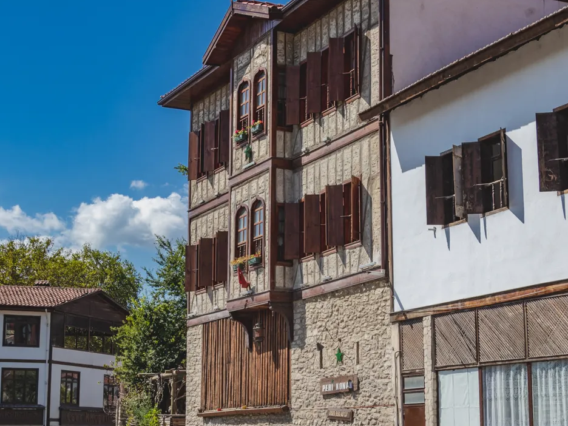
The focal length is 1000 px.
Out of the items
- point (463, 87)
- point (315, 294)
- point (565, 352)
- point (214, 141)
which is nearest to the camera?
point (565, 352)

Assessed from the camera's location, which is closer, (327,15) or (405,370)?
(405,370)

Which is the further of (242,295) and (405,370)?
(242,295)

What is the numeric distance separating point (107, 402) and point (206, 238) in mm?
27247

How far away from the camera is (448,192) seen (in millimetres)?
17622

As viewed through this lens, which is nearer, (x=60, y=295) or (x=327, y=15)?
(x=327, y=15)

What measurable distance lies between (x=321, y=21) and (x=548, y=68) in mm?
7998

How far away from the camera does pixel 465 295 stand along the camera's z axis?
16846 millimetres

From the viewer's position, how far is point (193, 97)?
28.7 meters

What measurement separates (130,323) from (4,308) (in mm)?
10796

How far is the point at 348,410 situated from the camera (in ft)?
65.1

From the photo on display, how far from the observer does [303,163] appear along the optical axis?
887 inches

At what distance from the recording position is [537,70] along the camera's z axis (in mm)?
15715

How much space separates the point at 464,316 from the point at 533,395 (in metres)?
2.07

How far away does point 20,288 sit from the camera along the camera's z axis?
52.1 m

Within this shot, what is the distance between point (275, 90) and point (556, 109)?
925 centimetres

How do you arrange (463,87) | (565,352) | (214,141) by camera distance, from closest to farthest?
(565,352) → (463,87) → (214,141)

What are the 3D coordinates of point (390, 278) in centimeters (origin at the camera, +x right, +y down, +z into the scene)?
(201, 123, 1897)

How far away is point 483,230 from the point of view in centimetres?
1649

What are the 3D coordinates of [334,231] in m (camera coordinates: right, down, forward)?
(1.02, 0.38, 20.57)

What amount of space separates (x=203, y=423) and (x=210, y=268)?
403 centimetres

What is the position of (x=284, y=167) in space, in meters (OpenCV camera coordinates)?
(0.01, -1.04, 22.89)

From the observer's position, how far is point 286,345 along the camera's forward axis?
73.8ft
